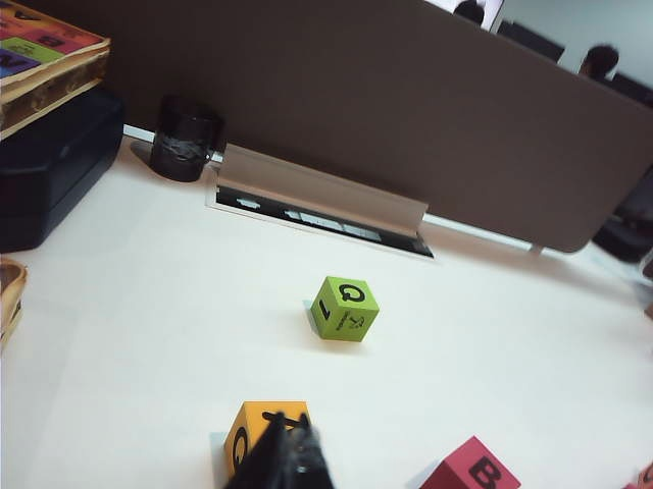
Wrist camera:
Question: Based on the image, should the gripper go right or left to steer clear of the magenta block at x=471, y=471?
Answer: left

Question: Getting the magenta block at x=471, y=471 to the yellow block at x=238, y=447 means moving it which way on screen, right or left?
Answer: left

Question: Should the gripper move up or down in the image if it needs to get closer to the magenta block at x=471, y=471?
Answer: down

